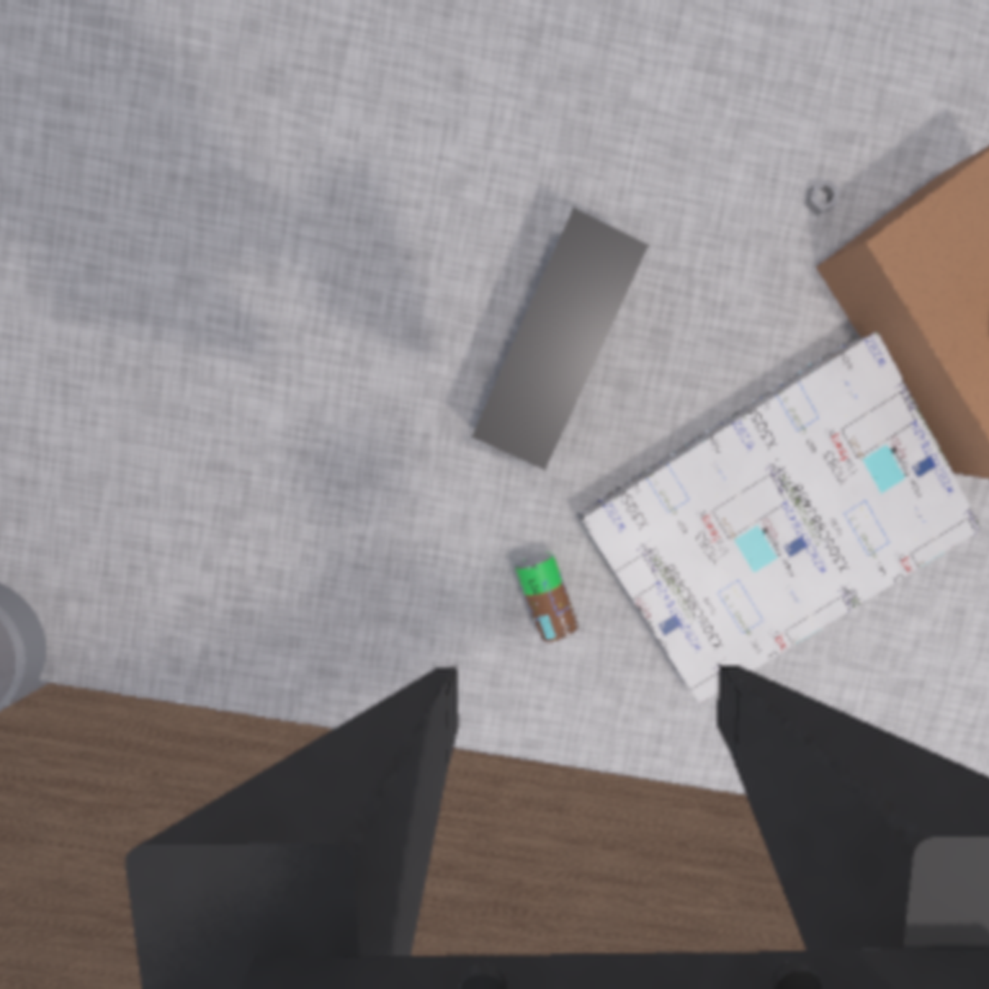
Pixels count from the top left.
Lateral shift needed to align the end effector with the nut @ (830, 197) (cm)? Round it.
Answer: right 16 cm
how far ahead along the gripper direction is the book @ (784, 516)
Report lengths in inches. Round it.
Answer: 9 in
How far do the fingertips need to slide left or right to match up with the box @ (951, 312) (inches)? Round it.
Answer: right 8 in
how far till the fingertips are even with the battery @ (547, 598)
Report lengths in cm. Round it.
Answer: 22 cm
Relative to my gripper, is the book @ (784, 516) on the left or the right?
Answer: right
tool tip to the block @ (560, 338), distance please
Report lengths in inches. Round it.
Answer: 9 in
